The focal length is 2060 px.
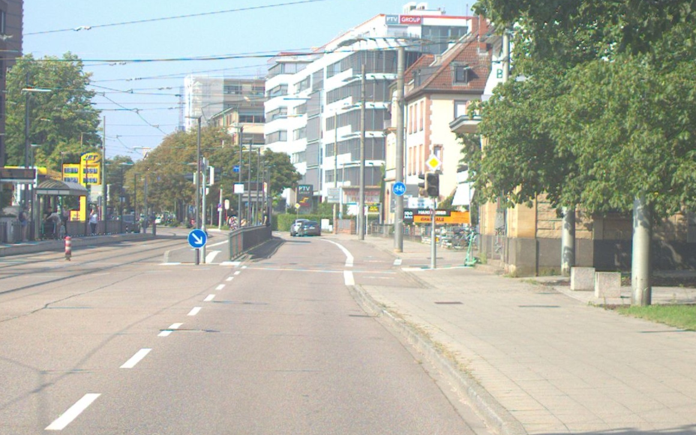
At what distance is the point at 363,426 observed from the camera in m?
15.0

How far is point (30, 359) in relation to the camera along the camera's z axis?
21096mm

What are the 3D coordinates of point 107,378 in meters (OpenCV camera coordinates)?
(-2.19, 1.46, 18.69)

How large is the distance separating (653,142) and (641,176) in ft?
3.11

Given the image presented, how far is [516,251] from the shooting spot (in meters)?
62.1

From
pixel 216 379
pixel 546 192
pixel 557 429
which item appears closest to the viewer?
pixel 557 429

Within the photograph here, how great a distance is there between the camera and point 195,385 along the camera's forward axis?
18227mm

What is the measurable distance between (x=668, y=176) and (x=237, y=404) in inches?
773

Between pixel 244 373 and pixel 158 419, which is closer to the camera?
pixel 158 419

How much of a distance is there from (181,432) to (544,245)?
4113cm

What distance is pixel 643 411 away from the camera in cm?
1557

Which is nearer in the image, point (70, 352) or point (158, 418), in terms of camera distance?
point (158, 418)

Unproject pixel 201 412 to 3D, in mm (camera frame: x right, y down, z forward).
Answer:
(-1133, 1497, 15877)

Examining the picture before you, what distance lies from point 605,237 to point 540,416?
3995 cm

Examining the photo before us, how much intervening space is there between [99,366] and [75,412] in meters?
4.83

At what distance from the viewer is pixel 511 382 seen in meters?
18.3

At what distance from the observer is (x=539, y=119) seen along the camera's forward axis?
1859 inches

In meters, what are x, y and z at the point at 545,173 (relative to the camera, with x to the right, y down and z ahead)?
(4.56, -1.01, 47.65)

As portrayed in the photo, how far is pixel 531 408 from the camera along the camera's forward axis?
15561mm

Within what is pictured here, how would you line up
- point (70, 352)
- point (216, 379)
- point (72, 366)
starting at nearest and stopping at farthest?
point (216, 379) → point (72, 366) → point (70, 352)

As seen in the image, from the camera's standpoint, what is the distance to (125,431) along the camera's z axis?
1399cm

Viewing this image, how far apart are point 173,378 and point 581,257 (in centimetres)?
3658

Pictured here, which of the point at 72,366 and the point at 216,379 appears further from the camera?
the point at 72,366
